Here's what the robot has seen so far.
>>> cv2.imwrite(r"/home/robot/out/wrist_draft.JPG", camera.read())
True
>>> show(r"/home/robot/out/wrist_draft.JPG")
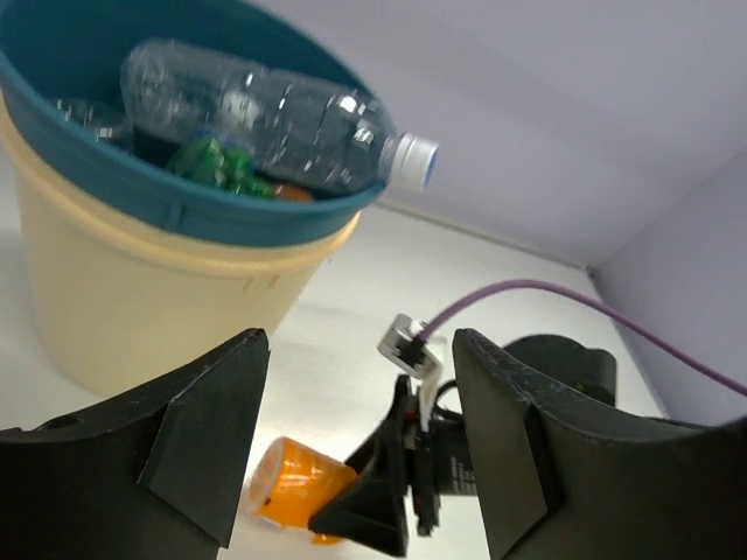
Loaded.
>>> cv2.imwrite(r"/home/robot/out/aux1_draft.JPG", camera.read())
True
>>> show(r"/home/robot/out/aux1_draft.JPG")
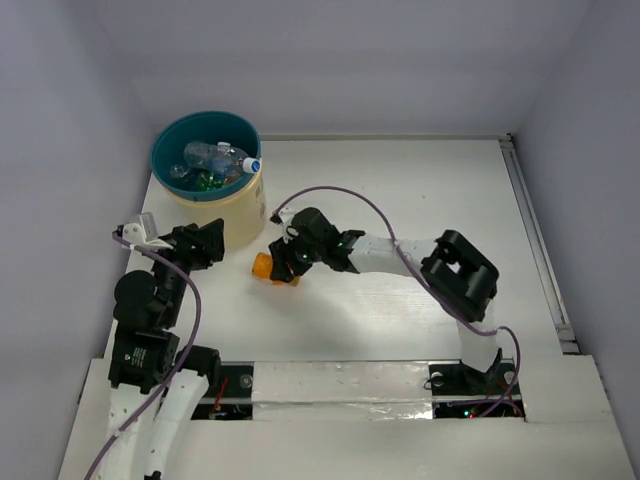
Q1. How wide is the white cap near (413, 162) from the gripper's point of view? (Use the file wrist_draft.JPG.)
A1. 25 mm

